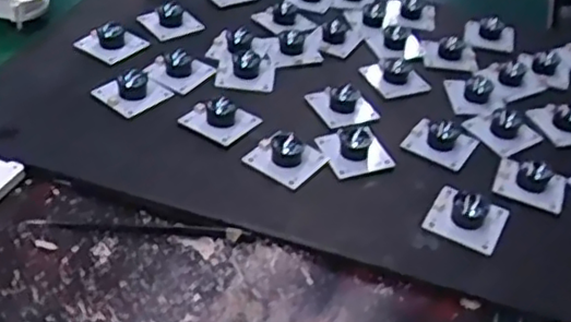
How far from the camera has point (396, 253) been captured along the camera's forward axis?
1.386 ft

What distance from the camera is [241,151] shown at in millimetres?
479

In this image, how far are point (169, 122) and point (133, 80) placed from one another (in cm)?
4.2

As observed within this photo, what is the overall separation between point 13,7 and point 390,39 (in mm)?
317

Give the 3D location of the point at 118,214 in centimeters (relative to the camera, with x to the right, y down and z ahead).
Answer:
(-10.3, 3.3, 43.3)

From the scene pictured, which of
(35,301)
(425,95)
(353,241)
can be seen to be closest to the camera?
(35,301)

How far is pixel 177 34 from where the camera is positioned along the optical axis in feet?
1.97

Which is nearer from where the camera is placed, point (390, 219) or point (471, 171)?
point (390, 219)

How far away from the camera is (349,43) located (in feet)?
2.02

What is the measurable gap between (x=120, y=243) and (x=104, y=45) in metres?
0.21

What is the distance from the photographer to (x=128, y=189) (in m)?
0.45

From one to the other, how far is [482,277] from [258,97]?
0.744 feet

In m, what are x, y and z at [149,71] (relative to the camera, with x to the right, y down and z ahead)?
(-0.105, -0.069, 0.544)

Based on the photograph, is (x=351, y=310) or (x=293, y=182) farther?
(x=293, y=182)

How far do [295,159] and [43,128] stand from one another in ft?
0.57

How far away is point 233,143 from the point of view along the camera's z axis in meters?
0.48

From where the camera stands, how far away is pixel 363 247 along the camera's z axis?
425mm

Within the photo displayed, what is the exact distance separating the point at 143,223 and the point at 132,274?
0.04 metres

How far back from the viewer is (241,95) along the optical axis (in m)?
0.55

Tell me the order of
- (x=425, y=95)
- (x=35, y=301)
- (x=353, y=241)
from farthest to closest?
(x=425, y=95)
(x=353, y=241)
(x=35, y=301)

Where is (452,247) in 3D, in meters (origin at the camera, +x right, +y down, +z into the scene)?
(0.102, 0.053, 0.432)

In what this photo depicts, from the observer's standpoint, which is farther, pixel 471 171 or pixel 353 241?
pixel 471 171

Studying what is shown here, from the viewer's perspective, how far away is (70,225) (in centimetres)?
42.4
